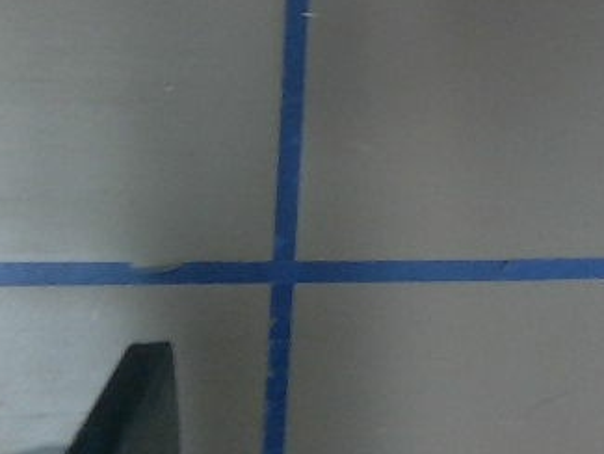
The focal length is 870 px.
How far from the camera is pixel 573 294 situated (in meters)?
0.40

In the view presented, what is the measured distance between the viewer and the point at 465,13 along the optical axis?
0.36 metres

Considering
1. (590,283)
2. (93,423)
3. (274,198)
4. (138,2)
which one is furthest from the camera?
(590,283)

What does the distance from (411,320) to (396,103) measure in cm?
9.8

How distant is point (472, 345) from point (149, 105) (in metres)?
0.18

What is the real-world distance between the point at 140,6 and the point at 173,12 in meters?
0.01

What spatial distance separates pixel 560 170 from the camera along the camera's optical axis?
15.08 inches

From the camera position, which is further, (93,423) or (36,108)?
(36,108)

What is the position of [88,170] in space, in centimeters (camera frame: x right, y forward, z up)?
(-8.7, 36.2, 2.3)

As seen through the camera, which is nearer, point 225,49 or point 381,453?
point 225,49

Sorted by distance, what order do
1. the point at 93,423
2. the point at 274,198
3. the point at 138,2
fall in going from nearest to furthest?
the point at 93,423
the point at 138,2
the point at 274,198

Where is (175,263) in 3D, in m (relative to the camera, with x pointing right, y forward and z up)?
(-0.053, 0.374, -0.015)

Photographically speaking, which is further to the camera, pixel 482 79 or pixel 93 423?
pixel 482 79

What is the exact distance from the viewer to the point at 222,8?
1.157 ft

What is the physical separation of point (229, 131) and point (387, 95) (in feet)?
0.23

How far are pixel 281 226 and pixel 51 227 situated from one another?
0.308 ft

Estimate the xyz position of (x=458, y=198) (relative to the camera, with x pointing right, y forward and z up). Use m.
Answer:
(0.069, 0.381, 0.013)

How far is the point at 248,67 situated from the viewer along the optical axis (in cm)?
35.9

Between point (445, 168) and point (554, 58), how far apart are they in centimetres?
6.9

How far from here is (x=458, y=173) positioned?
0.38 meters

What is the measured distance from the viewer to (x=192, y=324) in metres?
0.38

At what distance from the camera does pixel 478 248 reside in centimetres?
38.7

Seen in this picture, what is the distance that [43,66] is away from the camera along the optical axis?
1.152 ft
